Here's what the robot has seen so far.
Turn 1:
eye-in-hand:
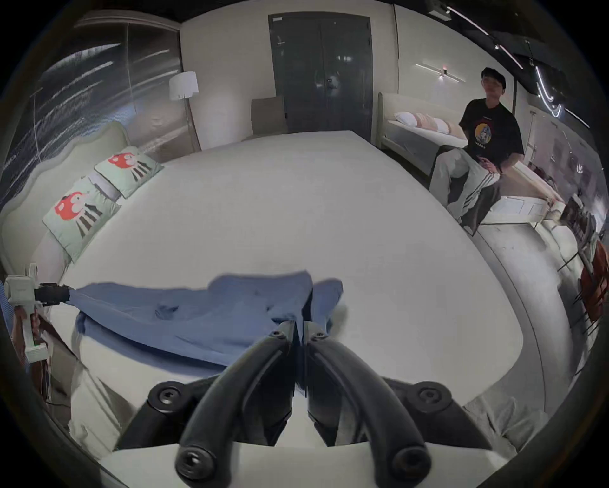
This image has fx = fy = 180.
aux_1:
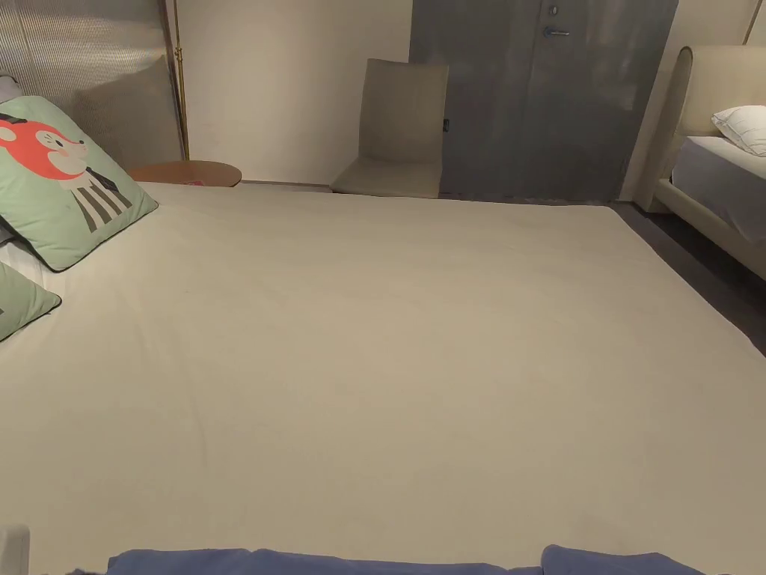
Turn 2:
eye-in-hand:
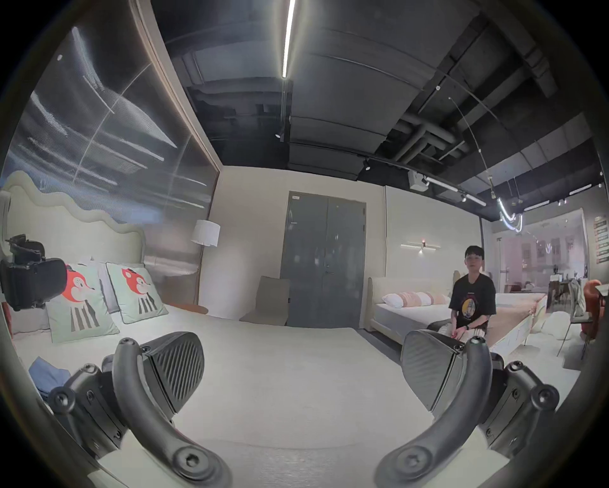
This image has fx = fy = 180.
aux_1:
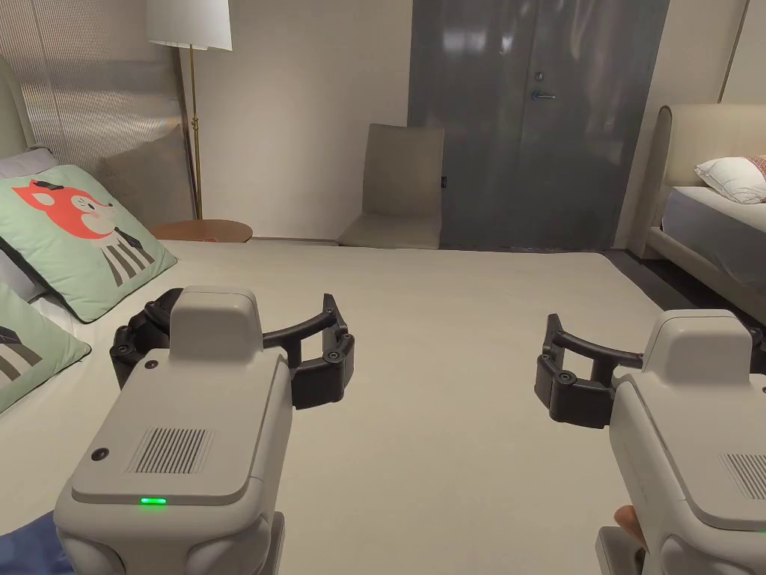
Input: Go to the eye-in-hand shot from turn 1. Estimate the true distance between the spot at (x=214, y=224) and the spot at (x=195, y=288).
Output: 186 millimeters
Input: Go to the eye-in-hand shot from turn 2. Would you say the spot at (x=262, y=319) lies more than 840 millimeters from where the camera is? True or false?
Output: True
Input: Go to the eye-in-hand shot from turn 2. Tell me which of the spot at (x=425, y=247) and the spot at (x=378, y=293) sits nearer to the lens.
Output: The spot at (x=378, y=293)
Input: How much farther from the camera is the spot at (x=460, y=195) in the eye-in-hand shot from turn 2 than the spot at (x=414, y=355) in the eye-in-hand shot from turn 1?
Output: 2623 millimeters
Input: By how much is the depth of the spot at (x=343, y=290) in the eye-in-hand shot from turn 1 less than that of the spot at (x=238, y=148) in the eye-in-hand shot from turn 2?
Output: 2893 millimeters
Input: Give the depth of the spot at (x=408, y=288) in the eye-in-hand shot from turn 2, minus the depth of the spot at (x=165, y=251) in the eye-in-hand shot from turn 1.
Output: 2478 millimeters
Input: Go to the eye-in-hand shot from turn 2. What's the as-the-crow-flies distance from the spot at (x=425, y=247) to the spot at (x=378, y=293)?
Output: 1565 millimeters
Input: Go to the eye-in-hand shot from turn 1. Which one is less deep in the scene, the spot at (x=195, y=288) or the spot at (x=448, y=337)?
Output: The spot at (x=448, y=337)
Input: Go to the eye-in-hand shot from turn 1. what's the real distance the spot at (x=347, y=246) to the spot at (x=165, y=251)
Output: 414 millimeters
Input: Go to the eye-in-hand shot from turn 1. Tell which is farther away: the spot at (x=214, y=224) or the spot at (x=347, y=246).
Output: The spot at (x=214, y=224)
